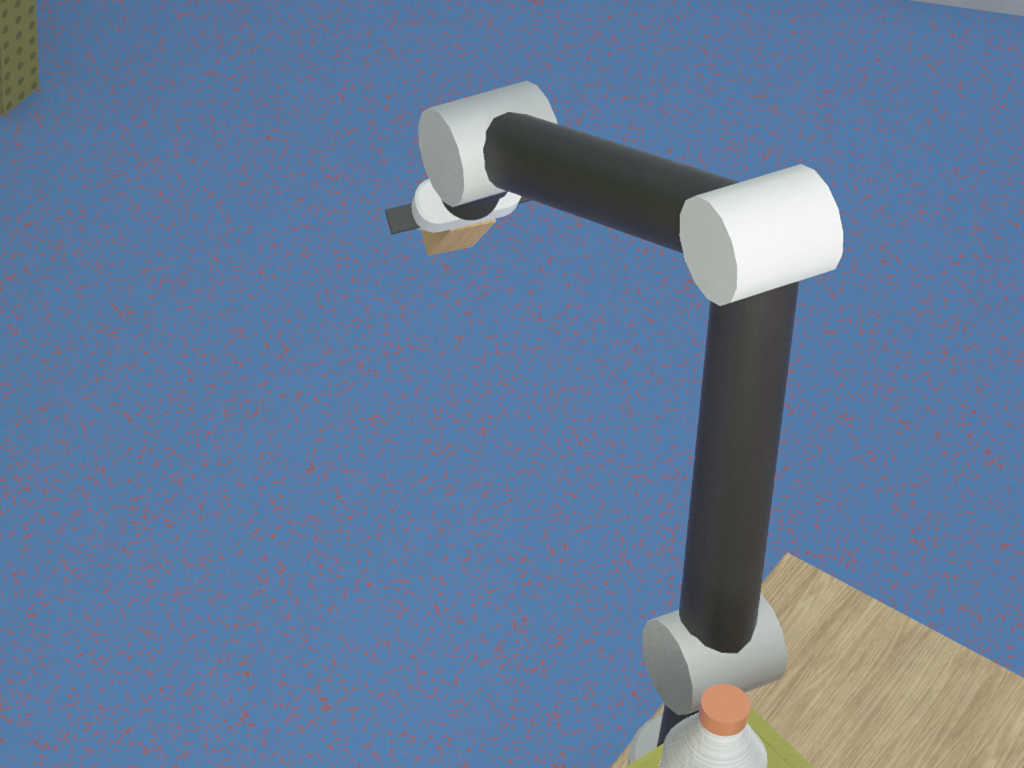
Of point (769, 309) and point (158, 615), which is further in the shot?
point (158, 615)

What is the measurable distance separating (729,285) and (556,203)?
21.5cm

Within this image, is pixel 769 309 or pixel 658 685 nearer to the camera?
pixel 769 309

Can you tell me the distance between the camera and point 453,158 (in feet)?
7.409

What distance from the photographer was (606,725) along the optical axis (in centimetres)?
363.2

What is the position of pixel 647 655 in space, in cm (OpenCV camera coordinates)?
(10.1, 20.1, 231.9)

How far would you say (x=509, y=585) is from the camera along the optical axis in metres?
3.770

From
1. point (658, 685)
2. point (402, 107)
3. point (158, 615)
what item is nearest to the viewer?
point (658, 685)

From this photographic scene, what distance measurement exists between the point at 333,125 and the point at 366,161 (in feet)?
0.280

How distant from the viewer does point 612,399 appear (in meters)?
4.002

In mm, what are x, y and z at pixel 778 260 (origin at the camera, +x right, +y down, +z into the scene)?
(172, -80, 2021)

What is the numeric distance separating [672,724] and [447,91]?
85.42 inches

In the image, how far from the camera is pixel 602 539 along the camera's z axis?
3.834 metres

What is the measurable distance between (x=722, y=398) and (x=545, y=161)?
219mm

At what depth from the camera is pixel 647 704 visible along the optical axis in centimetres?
365.9

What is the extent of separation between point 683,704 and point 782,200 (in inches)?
17.42

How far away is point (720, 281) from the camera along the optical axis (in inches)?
80.09

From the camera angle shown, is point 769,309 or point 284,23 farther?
point 284,23

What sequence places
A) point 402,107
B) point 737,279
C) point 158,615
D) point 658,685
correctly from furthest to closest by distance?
point 402,107, point 158,615, point 658,685, point 737,279

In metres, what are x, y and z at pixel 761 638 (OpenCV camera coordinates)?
(0.182, 0.186, 2.282)

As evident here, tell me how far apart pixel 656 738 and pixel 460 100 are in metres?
0.519

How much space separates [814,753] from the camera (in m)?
2.455

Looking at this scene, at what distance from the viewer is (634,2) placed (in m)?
4.573
